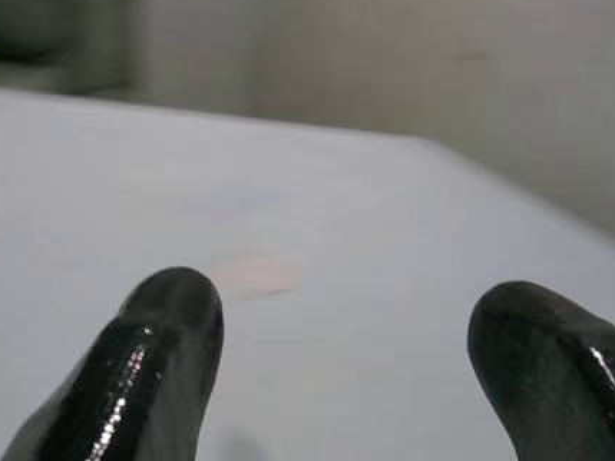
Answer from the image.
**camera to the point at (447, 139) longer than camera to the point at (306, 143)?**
yes

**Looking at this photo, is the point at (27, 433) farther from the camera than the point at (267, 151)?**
no

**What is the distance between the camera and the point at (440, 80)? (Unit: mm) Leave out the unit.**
1014

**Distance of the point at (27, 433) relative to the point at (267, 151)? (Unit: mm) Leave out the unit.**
779

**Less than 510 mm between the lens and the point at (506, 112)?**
no

